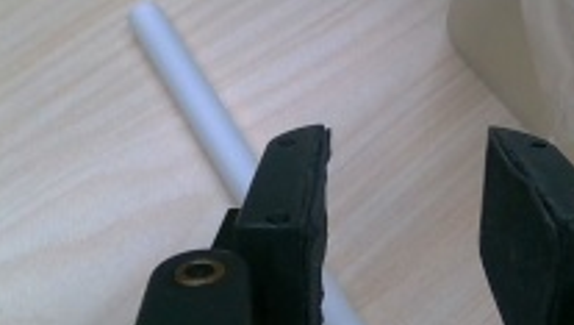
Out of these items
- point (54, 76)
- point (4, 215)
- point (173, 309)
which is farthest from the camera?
point (54, 76)

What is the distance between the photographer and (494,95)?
210 mm

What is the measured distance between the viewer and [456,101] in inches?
8.23

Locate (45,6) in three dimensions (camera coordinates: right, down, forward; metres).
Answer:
(-0.086, -0.056, 0.226)

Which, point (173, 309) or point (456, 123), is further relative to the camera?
point (456, 123)

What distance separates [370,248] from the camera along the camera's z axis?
0.187 meters

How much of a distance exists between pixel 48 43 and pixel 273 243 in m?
0.170

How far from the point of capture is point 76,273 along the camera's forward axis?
0.184m

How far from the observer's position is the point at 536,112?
0.194m

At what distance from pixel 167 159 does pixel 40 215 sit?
4.1cm

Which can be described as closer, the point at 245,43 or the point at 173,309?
the point at 173,309

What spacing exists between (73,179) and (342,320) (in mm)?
95

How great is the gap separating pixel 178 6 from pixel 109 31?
26 millimetres

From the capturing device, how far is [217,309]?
0.221ft

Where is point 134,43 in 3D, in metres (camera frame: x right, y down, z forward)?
(-0.053, -0.042, 0.219)

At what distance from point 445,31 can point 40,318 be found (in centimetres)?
16.5

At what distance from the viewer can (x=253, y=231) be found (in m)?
0.078

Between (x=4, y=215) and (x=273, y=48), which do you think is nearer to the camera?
(x=4, y=215)

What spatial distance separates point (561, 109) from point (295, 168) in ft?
0.215

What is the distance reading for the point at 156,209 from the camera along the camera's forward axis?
192mm

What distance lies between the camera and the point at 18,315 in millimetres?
180

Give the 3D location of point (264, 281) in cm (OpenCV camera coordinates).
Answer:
(-0.3, 1.5, 7.9)

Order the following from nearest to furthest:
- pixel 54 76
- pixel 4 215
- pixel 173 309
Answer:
pixel 173 309 → pixel 4 215 → pixel 54 76
